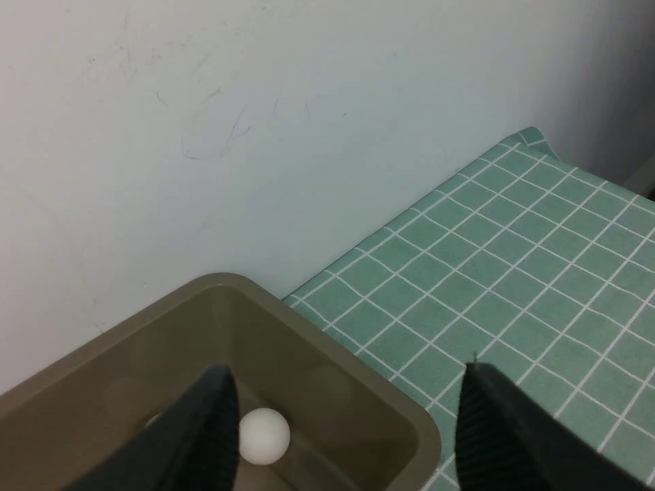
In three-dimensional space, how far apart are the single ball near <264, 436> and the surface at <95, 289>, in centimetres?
Approximately 15.5cm.

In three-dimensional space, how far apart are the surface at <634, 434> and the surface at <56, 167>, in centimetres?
Approximately 47.5cm.

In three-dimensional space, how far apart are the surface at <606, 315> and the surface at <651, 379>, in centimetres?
Approximately 8.0cm.

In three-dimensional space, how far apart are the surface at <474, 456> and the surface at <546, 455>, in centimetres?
Approximately 2.5cm.

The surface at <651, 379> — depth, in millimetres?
Estimated at 548mm.

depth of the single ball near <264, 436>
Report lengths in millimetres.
The camera is 438mm from the single ball near <264, 436>.

